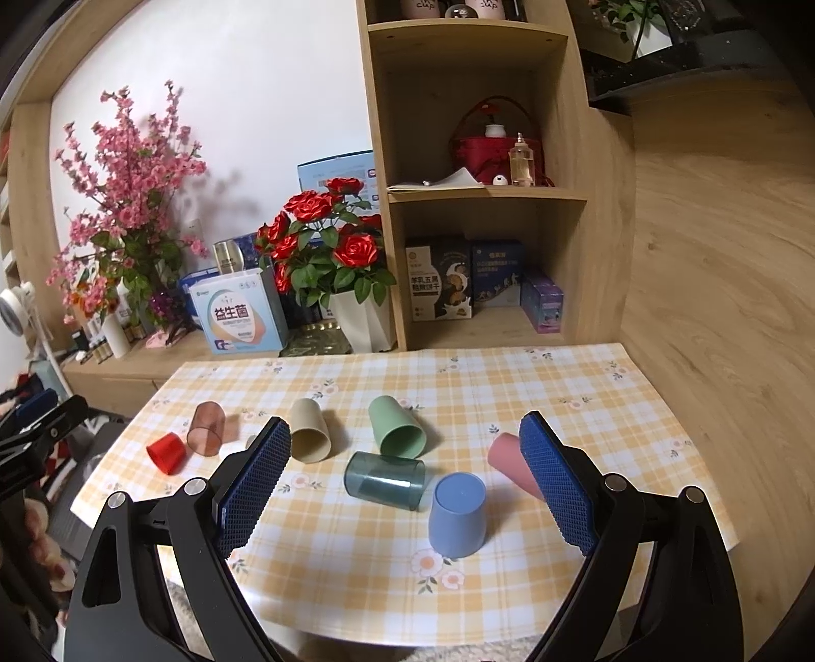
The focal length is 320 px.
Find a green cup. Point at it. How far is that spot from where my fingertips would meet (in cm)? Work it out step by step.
Where the fingertips would meet: pixel (405, 425), depth ~ 12.9 cm
Green cup: pixel (391, 428), depth ~ 41.9 cm
Ahead = object depth - fingertip depth = 41.9 - 12.9 = 29.0 cm
Right of the fingertips ~ -1.6 cm
Down from the fingertips ~ 8.6 cm
Straight-line distance = sqrt(ahead**2 + right**2 + down**2) = sqrt(29.0**2 + (-1.6)**2 + 8.6**2) = 30.3 cm
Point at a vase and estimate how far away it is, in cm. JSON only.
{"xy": [366, 323], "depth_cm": 70.6}
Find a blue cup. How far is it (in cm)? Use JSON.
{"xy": [457, 527], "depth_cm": 27.2}
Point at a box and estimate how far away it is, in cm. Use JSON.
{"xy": [496, 260], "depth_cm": 86.8}
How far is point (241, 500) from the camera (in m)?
0.071
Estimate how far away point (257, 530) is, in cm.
34.2
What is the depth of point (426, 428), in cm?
50.6
